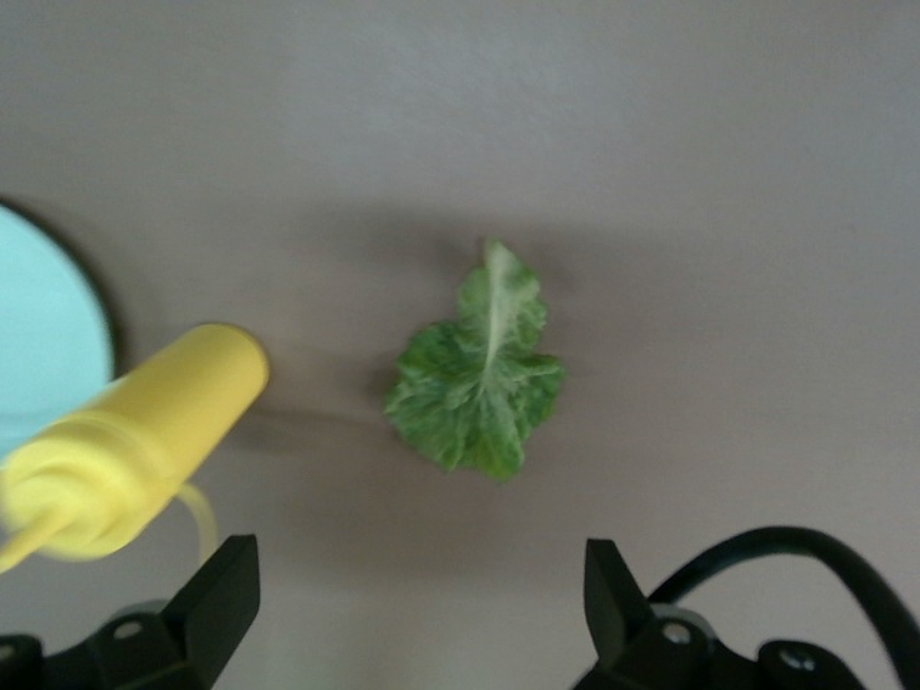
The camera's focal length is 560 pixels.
With the photo rotated by one half turn, is the yellow bottle at (81, 489) to the left or right of the leaf at (470, 394)?
Answer: Right
Mirror the photo across its vertical centre line. From the leaf at (470, 394), which way is the yellow bottle at (81, 489) now, right or left?
Answer: Right
